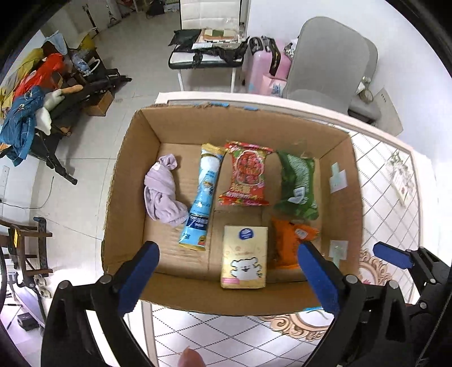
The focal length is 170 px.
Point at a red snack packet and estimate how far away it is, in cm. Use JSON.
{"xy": [248, 157], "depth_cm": 28.2}
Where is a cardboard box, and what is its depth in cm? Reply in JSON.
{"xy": [101, 102], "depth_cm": 104.3}
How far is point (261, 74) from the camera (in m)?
0.801
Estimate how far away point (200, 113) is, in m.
0.224
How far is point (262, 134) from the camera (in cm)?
26.0
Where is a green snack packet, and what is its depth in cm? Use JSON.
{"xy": [297, 201], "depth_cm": 24.5}
